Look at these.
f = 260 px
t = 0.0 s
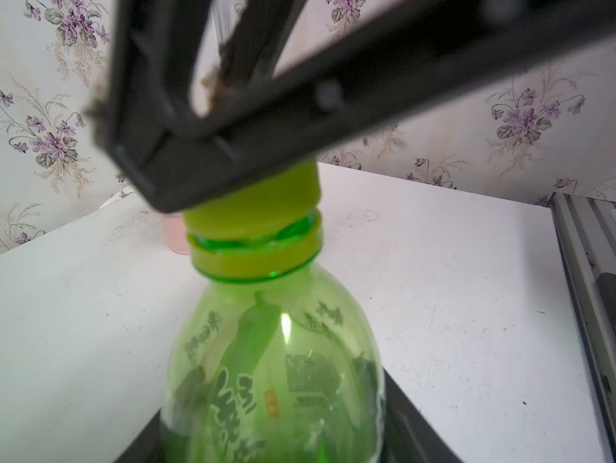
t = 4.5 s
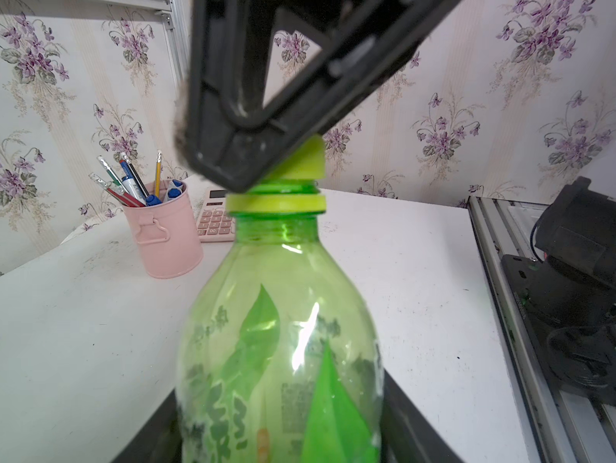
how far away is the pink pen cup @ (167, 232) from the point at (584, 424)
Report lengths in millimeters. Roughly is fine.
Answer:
About 475 mm
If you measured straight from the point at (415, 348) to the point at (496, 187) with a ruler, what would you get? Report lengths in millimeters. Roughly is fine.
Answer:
About 460 mm
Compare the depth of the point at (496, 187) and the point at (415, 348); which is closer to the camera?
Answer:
The point at (415, 348)
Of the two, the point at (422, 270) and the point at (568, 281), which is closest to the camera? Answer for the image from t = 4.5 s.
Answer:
The point at (568, 281)
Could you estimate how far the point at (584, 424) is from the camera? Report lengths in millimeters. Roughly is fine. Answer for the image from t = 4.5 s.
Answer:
About 249 mm
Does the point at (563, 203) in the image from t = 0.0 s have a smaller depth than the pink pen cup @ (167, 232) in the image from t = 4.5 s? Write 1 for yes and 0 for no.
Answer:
0
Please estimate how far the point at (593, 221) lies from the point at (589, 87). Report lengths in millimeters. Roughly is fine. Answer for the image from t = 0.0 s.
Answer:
About 191 mm
